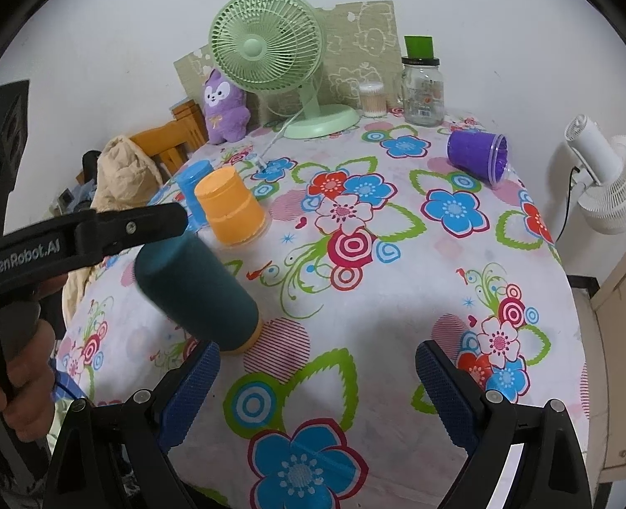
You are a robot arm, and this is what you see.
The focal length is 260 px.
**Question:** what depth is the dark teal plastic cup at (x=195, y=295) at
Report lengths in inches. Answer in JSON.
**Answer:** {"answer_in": 5.8}

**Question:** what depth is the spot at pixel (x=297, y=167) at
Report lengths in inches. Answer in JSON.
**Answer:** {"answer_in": 15.6}

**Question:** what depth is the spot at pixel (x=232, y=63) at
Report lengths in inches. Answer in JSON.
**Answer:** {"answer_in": 14.0}

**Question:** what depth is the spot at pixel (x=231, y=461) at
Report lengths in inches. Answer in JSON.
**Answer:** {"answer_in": 5.5}

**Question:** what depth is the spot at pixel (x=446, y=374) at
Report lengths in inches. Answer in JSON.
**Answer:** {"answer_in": 3.1}

